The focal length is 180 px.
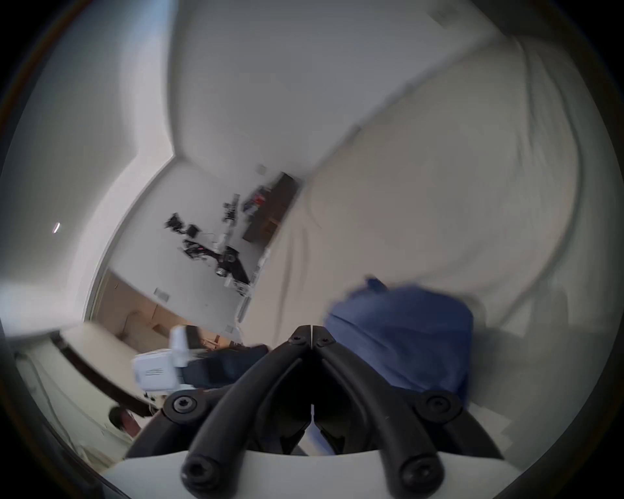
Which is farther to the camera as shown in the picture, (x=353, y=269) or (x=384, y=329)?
(x=353, y=269)

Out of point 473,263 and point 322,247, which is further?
point 322,247

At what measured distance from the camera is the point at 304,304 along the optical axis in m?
0.452

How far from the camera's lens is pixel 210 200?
91.99 inches

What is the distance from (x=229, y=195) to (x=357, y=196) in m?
2.467

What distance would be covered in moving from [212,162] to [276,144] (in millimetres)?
1129

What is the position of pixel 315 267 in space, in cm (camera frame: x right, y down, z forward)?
(1.0, 4.9, 50.2)

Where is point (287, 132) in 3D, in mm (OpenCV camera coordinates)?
(-216, -1032, 1395)

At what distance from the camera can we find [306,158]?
5.284 ft

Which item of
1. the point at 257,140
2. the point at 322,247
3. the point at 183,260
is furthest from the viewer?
the point at 183,260

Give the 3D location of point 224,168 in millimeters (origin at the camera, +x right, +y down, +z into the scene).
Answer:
(-1159, -1074, 2102)

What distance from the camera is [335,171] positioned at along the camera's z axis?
33.63 inches

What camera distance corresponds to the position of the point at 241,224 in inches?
96.78

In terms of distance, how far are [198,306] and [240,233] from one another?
117.1cm

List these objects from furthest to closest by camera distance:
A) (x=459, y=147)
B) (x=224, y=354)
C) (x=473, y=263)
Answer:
(x=459, y=147), (x=224, y=354), (x=473, y=263)

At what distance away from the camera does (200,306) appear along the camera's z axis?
2.088 meters

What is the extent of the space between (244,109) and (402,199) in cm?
165.9

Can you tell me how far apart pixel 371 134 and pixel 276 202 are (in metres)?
1.285

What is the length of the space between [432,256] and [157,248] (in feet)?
9.234

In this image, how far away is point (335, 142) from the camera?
4.390 feet

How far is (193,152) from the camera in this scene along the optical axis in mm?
1935

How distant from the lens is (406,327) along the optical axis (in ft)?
0.573

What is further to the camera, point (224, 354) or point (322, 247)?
point (322, 247)
